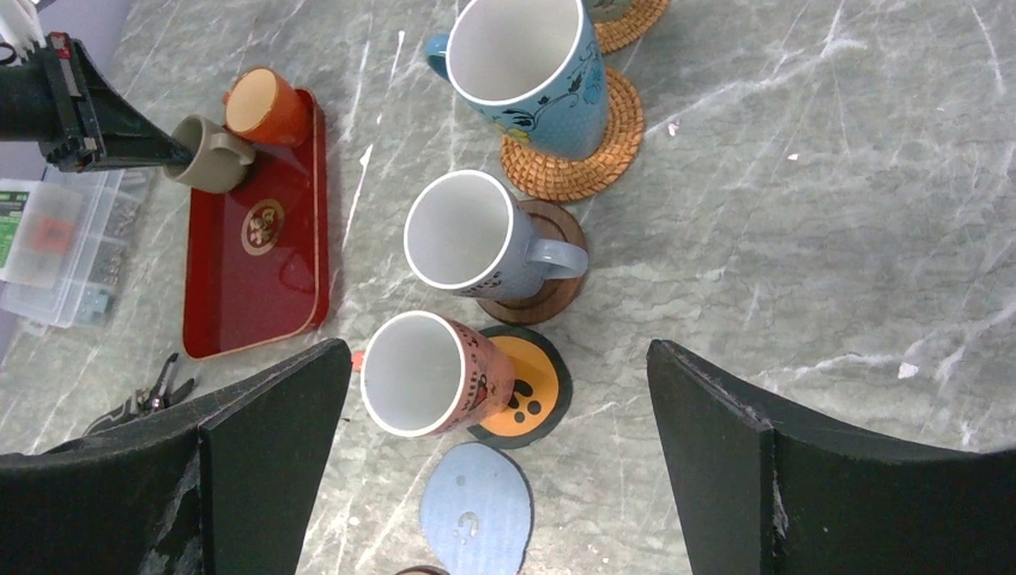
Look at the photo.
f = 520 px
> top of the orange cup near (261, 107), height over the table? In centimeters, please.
It reaches 5.8 cm.
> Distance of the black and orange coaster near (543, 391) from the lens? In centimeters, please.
Looks like 34.2 cm.
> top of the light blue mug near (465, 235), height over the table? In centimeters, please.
It reaches 9.5 cm.
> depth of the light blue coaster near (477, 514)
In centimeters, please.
Around 34.2 cm.
